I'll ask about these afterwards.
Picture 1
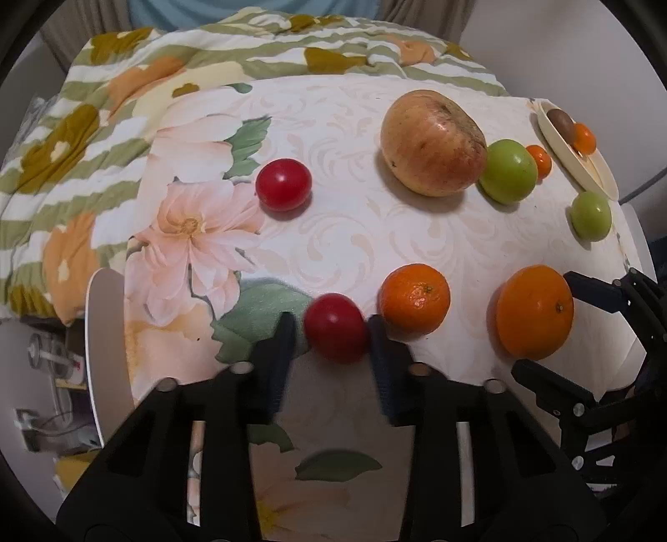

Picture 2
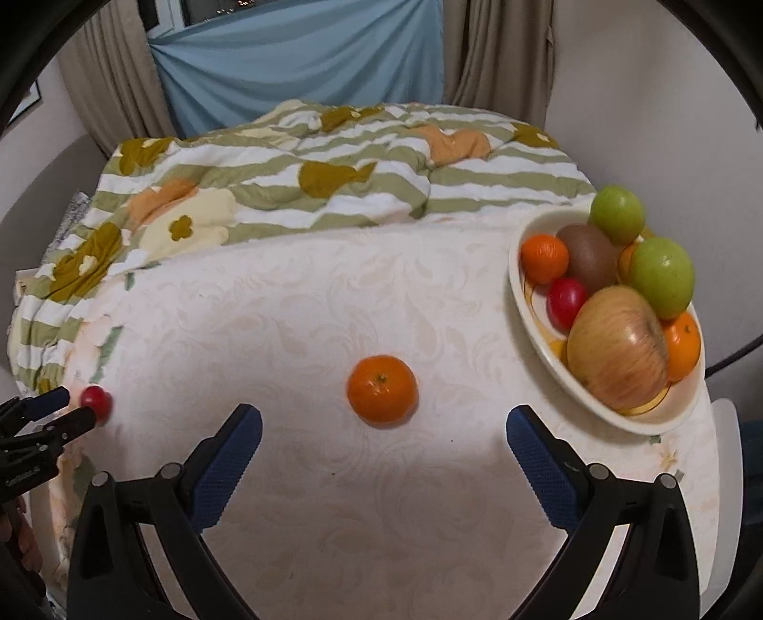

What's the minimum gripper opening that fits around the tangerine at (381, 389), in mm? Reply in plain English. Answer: 37 millimetres or so.
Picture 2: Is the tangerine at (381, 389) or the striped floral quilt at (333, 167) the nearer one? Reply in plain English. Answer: The tangerine, it seems.
